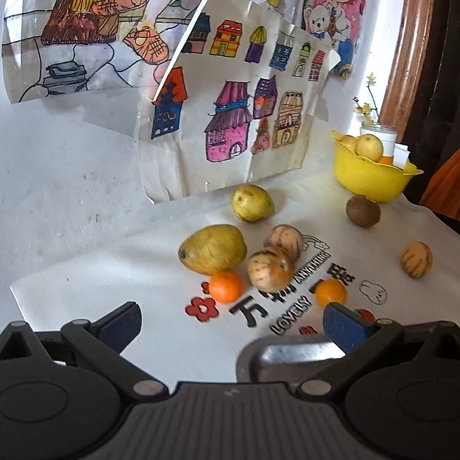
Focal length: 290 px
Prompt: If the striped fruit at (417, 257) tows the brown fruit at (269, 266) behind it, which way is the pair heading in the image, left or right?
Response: right

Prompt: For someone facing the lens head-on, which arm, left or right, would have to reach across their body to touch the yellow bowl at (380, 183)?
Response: right

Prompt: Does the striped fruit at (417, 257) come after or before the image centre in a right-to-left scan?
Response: before

